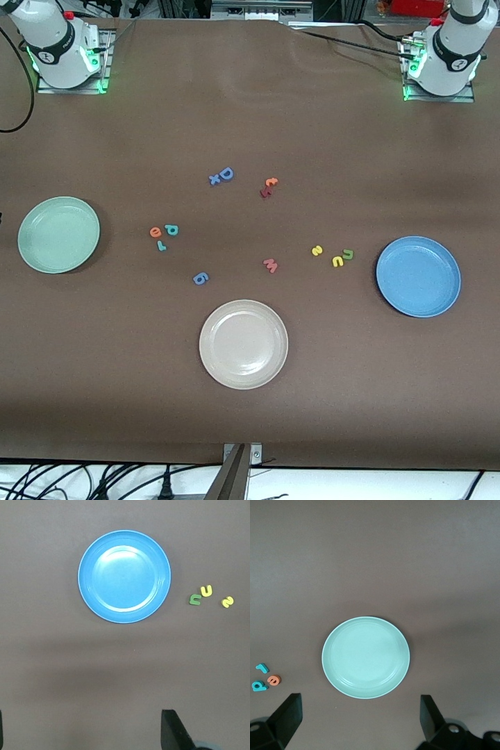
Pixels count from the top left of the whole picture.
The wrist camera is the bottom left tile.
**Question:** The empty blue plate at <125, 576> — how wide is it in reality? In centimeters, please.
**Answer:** Just about 19.9 cm.

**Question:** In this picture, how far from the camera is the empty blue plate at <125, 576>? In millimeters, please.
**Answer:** About 591 mm.

